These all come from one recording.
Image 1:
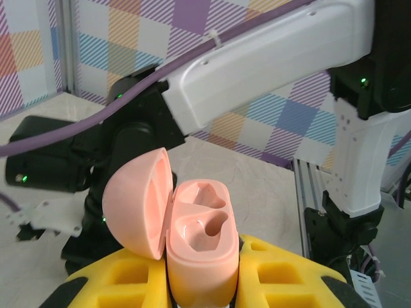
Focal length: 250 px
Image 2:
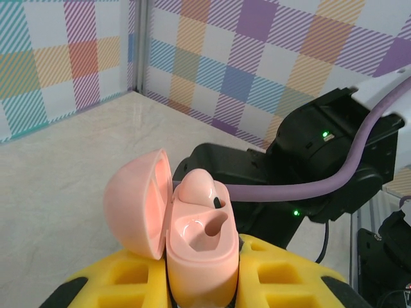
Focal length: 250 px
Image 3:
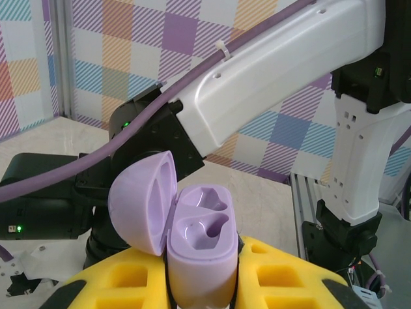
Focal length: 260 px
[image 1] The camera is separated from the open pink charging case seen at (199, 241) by 7.4 centimeters.
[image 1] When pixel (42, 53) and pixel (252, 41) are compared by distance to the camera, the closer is pixel (252, 41).
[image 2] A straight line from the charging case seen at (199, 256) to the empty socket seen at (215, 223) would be 1.8 centimeters long.
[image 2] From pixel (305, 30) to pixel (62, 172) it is 63.0 centimeters.
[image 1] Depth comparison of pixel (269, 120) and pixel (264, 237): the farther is pixel (269, 120).
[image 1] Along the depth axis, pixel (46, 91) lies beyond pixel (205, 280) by 66.4 centimeters.
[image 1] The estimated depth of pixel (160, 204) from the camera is 7.7 centimeters.
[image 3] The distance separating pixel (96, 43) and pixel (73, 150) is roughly 32.4 centimeters.
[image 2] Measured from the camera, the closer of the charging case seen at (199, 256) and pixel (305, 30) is the charging case seen at (199, 256).
